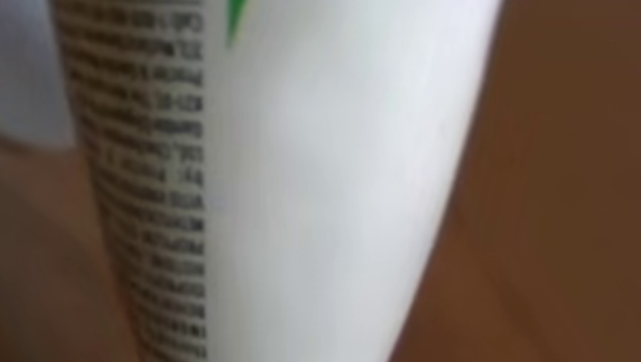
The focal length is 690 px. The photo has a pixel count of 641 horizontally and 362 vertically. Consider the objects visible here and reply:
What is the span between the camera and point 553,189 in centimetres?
32.4

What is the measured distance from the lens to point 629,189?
1.028ft

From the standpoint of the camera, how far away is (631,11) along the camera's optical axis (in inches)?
10.53

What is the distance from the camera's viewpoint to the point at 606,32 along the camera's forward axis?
10.81 inches

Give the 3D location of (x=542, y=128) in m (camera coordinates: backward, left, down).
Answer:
(-0.307, -0.095, -0.022)

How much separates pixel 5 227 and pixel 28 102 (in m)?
0.035

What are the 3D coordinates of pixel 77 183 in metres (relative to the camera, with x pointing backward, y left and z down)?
(-0.199, 0.073, 0.001)

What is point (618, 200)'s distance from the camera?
12.54 inches

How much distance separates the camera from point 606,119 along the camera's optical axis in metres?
0.297

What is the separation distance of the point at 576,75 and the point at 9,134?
0.218 m

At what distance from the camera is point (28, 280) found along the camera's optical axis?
18.2 cm

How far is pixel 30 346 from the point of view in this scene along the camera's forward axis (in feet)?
0.590

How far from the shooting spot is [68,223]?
195 mm

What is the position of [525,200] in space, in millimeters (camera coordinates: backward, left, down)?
(-332, -95, 9)
